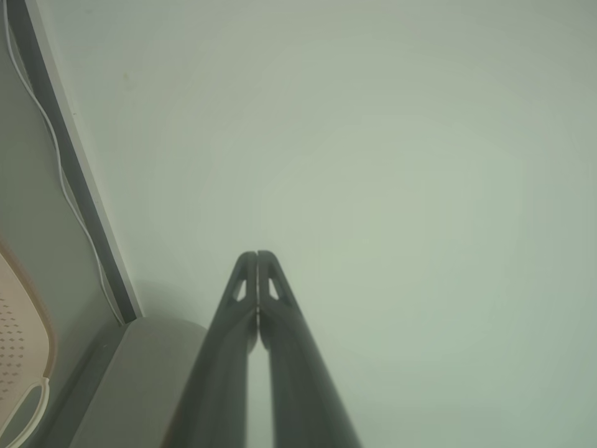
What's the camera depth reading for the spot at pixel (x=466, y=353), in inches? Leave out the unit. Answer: 39.7
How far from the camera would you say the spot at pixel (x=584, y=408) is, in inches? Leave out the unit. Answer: 46.1
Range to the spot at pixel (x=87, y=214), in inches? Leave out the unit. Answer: 28.7
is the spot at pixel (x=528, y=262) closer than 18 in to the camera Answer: no
